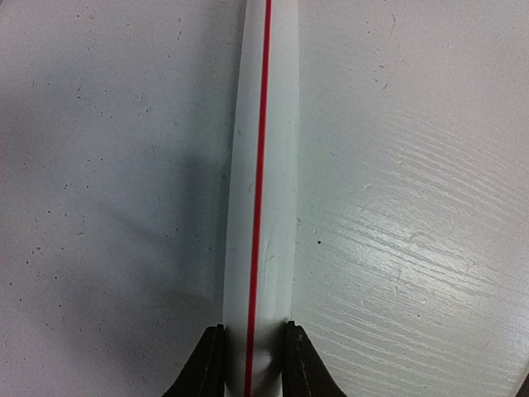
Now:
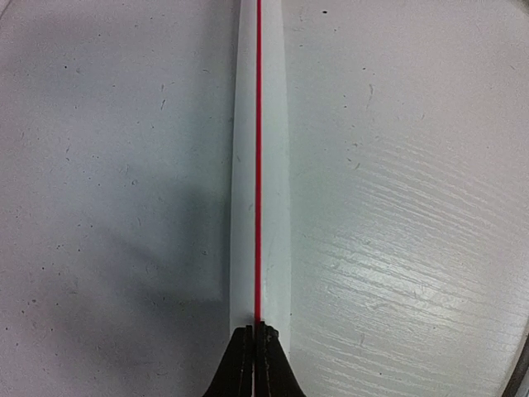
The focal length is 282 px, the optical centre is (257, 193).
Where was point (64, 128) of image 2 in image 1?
[77, 69]
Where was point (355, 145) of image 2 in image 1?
[382, 66]
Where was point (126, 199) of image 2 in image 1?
[140, 127]
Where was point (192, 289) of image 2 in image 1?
[209, 217]
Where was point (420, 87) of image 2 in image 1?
[442, 19]
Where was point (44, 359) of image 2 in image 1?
[47, 312]
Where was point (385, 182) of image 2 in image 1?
[415, 103]
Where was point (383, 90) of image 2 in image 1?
[406, 19]
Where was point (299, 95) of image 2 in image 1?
[321, 21]
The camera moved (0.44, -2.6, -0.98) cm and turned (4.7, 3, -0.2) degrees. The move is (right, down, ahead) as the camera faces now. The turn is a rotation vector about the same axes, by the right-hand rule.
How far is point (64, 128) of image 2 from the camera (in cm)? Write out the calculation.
Same point in image 1: (77, 69)
Lens distortion: too large to triangulate
Depth by eye ≈ 15.8 cm
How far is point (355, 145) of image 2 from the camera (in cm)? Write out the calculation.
Same point in image 1: (382, 66)
Lens distortion: too large to triangulate
Depth by eye ≈ 13.3 cm
